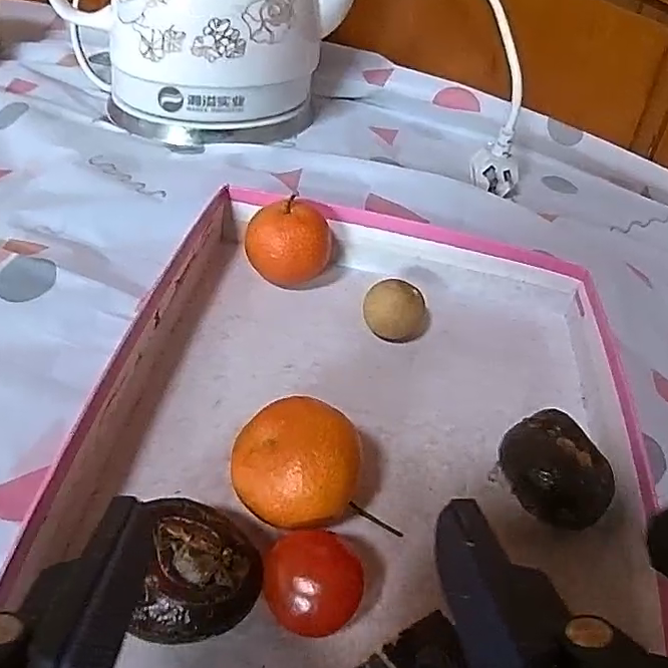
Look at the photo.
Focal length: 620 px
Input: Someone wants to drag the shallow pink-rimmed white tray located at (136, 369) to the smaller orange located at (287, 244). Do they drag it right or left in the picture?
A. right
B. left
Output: A. right
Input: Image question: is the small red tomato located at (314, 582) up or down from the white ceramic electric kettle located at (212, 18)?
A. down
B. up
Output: A. down
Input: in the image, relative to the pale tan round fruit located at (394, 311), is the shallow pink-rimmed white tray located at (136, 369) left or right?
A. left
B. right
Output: A. left
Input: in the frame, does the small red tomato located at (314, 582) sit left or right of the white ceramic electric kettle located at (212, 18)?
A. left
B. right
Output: B. right
